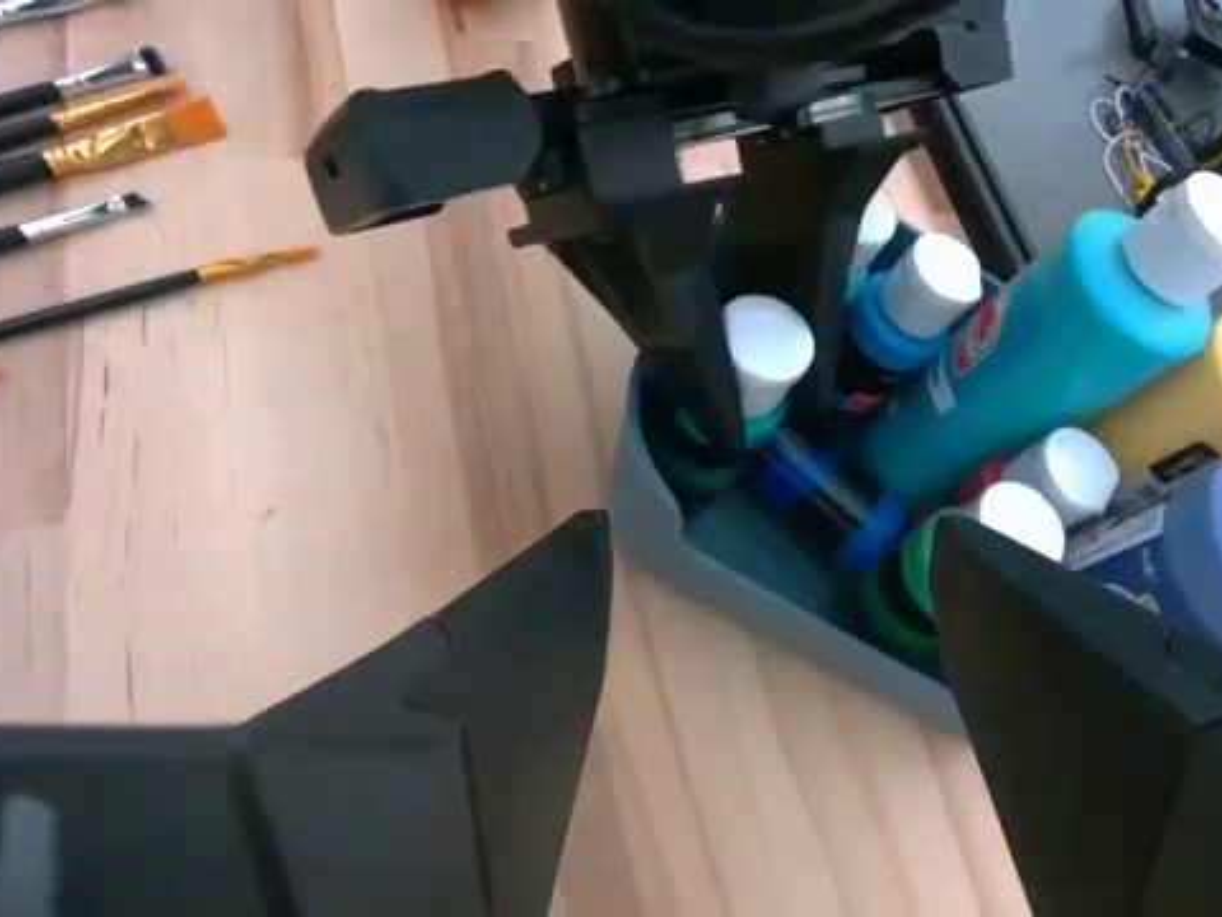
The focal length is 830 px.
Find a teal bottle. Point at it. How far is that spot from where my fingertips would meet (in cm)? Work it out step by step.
Where the fingertips would meet: pixel (788, 603), depth ≈ 10.9 cm
Teal bottle: pixel (1098, 319), depth ≈ 21.8 cm
Ahead = object depth - fingertip depth = 21.8 - 10.9 = 10.9 cm
Right of the fingertips ≈ 9.3 cm
Down from the fingertips ≈ -5.7 cm
Distance = √(ahead² + right² + down²) = √(10.9² + 9.3² + (-5.7)²) = 15.4 cm
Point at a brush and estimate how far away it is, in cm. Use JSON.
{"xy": [187, 126], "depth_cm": 29.4}
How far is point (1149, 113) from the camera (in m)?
2.249
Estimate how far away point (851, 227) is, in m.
0.220
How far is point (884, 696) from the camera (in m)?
0.289
